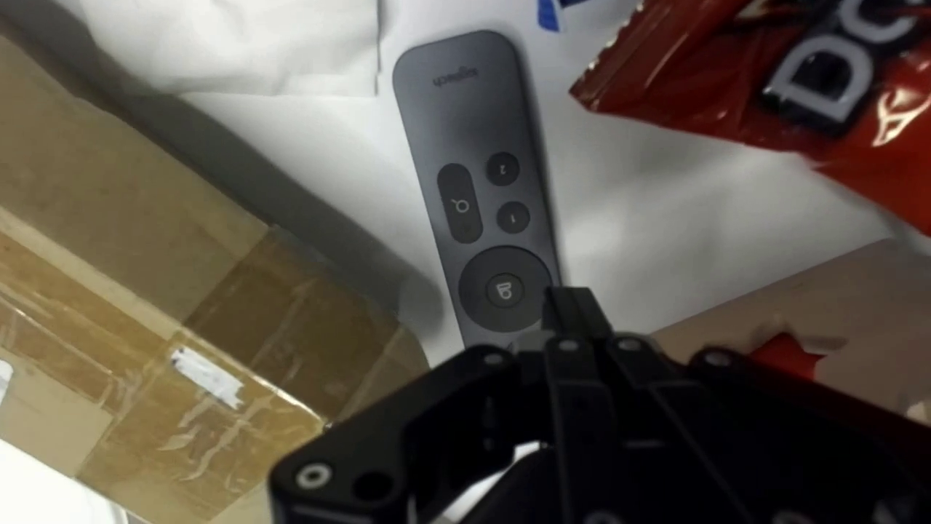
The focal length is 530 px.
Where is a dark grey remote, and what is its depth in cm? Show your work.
Pixel: (457, 73)
Endpoints: (426, 206), (541, 175)
Span in the image = sqrt((541 - 426)**2 + (206 - 175)**2) = 119 px
Actual span ~ 4.6 cm
Depth = focal length * actual span / span in the image = 530 * 4.6 / 119 = 20.5 cm
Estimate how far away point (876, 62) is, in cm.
12.4
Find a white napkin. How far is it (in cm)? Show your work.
Pixel: (228, 46)
Endpoints: (100, 48), (377, 48)
Span in the image = 377 - 100 = 277 px
Actual span ~ 9.8 cm
Depth = focal length * actual span / span in the image = 530 * 9.8 / 277 = 18.8 cm
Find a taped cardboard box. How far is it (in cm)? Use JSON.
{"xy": [192, 346], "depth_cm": 15.3}
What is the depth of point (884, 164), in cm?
13.8
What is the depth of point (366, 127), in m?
0.205
